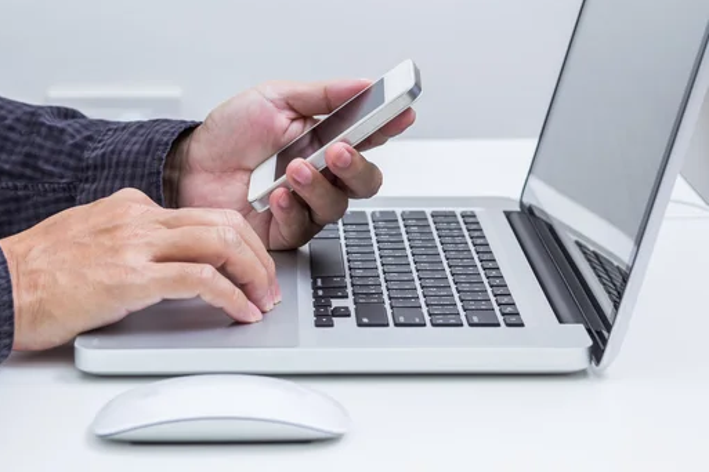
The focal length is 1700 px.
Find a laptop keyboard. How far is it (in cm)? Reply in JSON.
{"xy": [409, 273], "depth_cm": 89.9}
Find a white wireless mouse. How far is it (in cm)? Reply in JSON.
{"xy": [220, 413], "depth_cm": 73.2}
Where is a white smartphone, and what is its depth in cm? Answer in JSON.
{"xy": [339, 129], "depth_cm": 93.8}
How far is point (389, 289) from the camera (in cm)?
87.6
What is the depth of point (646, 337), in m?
0.869
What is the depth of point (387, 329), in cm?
82.7
